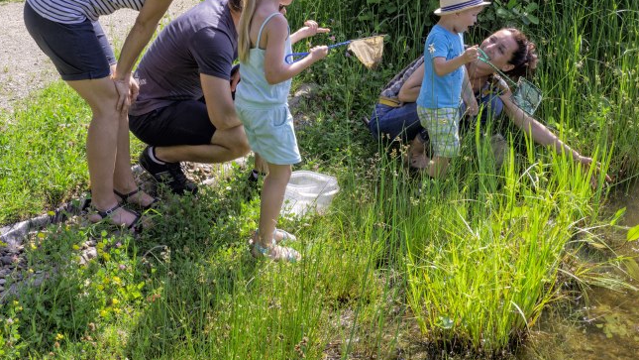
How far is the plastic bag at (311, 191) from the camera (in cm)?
475.0
